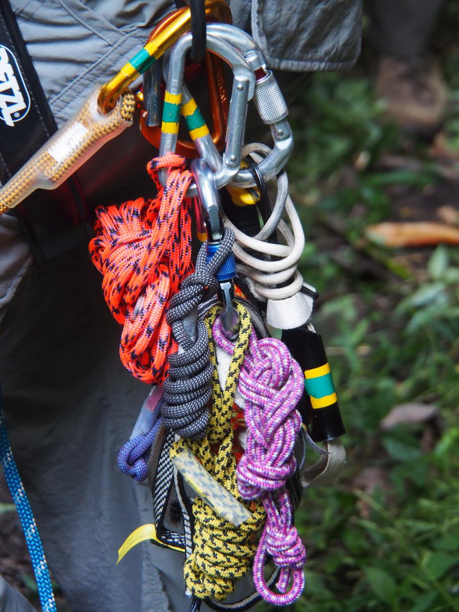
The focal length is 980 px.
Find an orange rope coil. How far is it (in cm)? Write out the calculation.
Position in the image: (146, 267)
Endpoints: (135, 377), (155, 158)
Span in pixels = √((155 - 135)² + (377 - 158)²) = 220 px
Actual span ≈ 15.0 cm
Distance from the camera = focal length · actual span / span in pixels = 980 · 15.0 / 220 = 66.8 cm
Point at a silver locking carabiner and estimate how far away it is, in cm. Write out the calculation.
Position in the image: (234, 113)
Endpoints: (196, 194), (208, 36)
Span in pixels = √((208 - 196)² + (194 - 36)²) = 158 px
Actual span ≈ 10.7 cm
Distance from the camera = focal length · actual span / span in pixels = 980 · 10.7 / 158 = 66.4 cm
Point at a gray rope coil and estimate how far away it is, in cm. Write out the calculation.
Position in the image: (196, 349)
Endpoints: (181, 436), (227, 228)
Span in pixels = √((227 - 181)² + (436 - 228)²) = 213 px
Actual span ≈ 14.1 cm
Distance from the camera = focal length · actual span / span in pixels = 980 · 14.1 / 213 = 64.9 cm
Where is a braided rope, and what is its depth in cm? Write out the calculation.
Position in the image: (220, 461)
Endpoints: (217, 600), (237, 304)
Span in pixels = √((237 - 217)² + (600 - 304)²) = 297 px
Actual span ≈ 20.9 cm
Distance from the camera = focal length · actual span / span in pixels = 980 · 20.9 / 297 = 69.0 cm
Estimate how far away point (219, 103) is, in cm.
69.1
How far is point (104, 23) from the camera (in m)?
0.648
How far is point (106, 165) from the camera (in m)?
0.693
